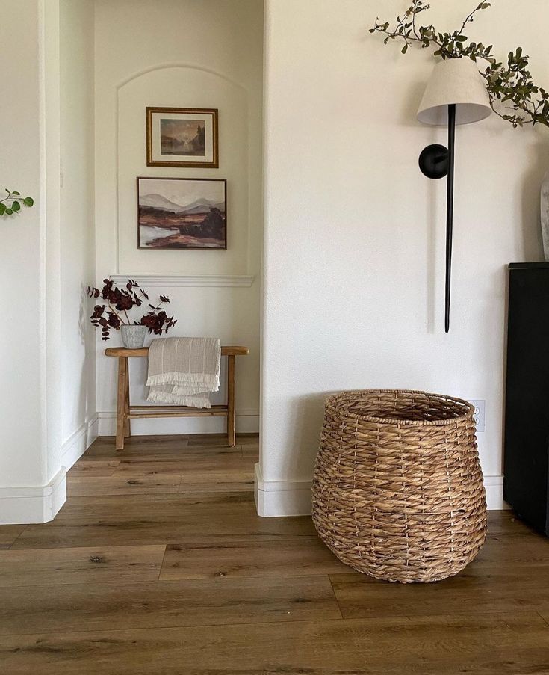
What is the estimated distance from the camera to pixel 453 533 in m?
1.41

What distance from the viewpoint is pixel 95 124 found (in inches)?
112

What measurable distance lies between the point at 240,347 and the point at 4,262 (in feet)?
4.36

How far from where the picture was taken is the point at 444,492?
1.41 metres

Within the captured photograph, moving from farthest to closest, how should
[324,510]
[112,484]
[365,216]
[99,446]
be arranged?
[99,446], [112,484], [365,216], [324,510]

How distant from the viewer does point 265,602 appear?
1.33 m

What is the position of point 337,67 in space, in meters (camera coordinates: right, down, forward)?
(0.22, -0.92, 1.78)

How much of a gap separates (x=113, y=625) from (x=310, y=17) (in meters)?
1.90

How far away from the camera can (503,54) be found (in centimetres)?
181

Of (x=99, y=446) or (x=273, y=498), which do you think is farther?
(x=99, y=446)

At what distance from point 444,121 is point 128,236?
1.81 m

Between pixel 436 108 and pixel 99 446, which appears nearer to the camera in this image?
pixel 436 108

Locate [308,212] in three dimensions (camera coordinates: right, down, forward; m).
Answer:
(0.12, -0.43, 1.80)

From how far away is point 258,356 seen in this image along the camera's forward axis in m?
3.06

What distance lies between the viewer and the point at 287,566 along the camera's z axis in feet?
4.94

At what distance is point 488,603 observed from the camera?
1.32m

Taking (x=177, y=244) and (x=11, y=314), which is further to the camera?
(x=177, y=244)

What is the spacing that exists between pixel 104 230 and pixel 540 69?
2184mm

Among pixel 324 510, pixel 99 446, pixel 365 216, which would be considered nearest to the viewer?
pixel 324 510

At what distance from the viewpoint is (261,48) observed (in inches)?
116

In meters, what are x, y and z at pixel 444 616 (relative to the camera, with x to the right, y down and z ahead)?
(0.41, 0.68, 1.27)

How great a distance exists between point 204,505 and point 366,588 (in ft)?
2.47

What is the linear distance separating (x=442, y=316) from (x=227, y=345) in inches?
56.8
